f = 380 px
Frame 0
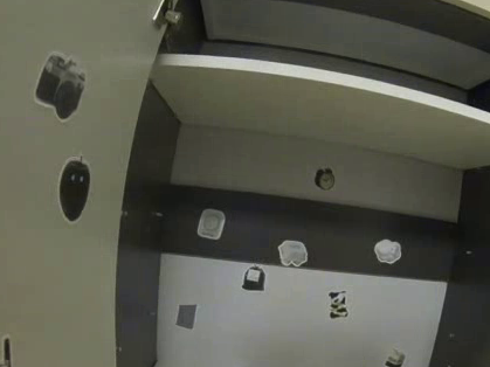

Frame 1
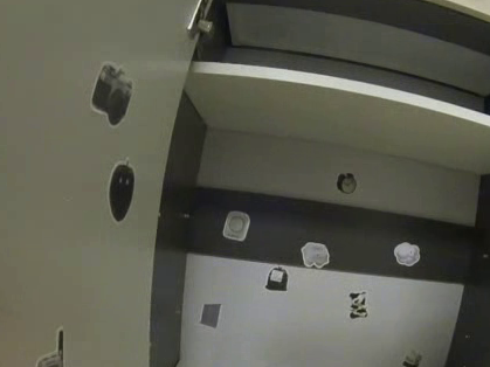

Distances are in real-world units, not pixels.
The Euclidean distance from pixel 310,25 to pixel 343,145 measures 8.9 inches.
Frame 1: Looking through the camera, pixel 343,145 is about 23.2 inches away.
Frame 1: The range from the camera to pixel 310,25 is 20.0 inches.
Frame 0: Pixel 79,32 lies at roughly 6.9 inches from the camera.
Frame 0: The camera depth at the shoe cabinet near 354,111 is 16.1 inches.
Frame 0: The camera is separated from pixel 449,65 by 20.4 inches.
